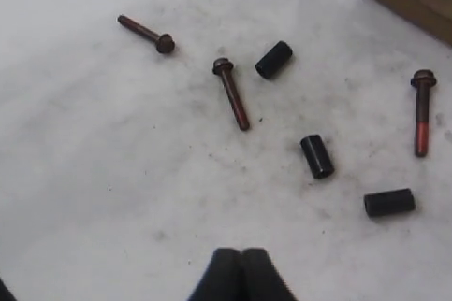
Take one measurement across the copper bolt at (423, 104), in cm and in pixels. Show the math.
Real size ≈ 7.5 cm
Edges: (423, 69), (423, 157)
Size in pixels = 157 - 69 = 88 px
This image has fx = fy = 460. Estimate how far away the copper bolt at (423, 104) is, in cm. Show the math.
Distance from the camera = focal length × real size / size in pixels = 460 × 7.5 / 88 = 39.2 cm
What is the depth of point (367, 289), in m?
0.341
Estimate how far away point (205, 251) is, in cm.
37.4
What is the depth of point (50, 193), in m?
0.422
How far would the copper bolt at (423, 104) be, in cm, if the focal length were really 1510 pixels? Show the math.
Distance from the camera = focal length × real size / size in pixels = 1510 × 7.5 / 88 = 128.7 cm
